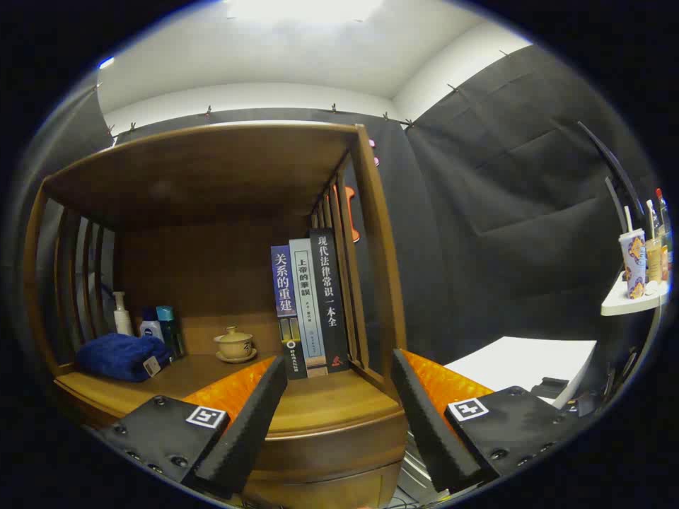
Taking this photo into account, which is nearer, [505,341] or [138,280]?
[138,280]

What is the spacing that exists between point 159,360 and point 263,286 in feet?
1.15

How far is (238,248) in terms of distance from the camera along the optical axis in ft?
1.92

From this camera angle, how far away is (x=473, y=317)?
1009 millimetres

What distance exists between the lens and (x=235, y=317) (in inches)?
21.36

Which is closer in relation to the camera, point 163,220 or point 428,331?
point 163,220

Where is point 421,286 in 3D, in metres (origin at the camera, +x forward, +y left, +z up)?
(1.156, -0.430, -0.191)

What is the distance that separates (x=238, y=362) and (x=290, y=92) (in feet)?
7.35

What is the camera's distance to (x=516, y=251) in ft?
2.75

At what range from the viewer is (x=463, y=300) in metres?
1.07

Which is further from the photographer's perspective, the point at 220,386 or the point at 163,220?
the point at 163,220

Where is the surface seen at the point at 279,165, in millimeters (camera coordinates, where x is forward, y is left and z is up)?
(359, 102, 176)

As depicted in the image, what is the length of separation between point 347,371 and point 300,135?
439mm

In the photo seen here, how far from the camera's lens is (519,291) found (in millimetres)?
805

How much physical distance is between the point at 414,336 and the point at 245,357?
901mm

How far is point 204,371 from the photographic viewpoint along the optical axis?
354 millimetres

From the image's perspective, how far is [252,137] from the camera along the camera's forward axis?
26.8 centimetres

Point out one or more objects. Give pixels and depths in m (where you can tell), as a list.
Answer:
- folded blue towel [120,357]
- saucer [237,360]: 0.426 m
- wooden cabinet [329,459]
